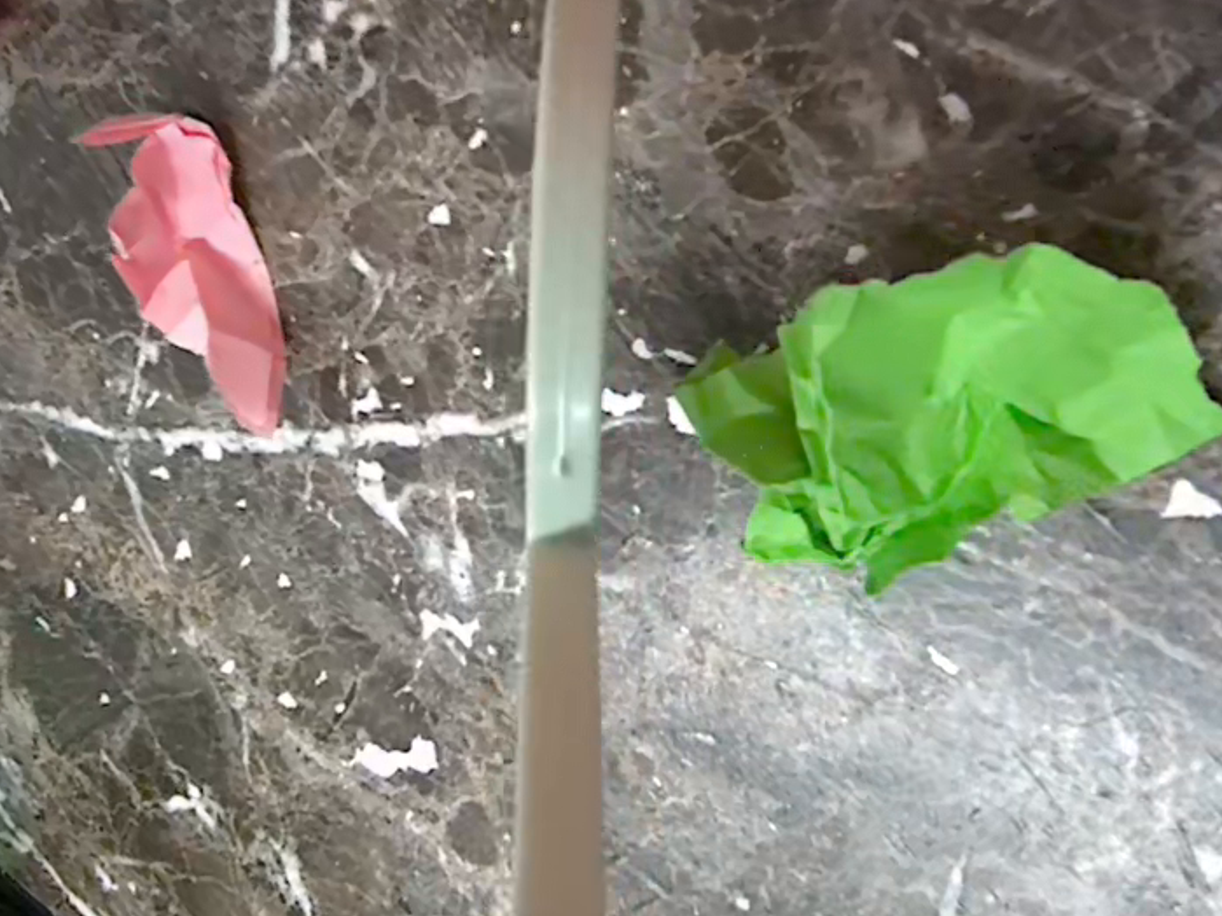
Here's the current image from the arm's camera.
For the bright green paper scrap @ x=997, y=387 and the pink paper scrap @ x=193, y=263 to be equally far from the camera by moving only the bright green paper scrap @ x=997, y=387, should the bright green paper scrap @ x=997, y=387 go toward the camera or away from the camera? Answer: away from the camera
Which way would you flick the pink paper scrap @ x=193, y=263, left or right from the camera's view, to widen its gap to the bright green paper scrap @ x=997, y=387? Answer: left
Reading across the image the way English is read, which one comes later, the bright green paper scrap @ x=997, y=387 or the pink paper scrap @ x=193, y=263? Answer: the bright green paper scrap
Would the bright green paper scrap @ x=997, y=387 need a longer hook than the pink paper scrap @ x=193, y=263 to pull it in to the camera? Answer: no
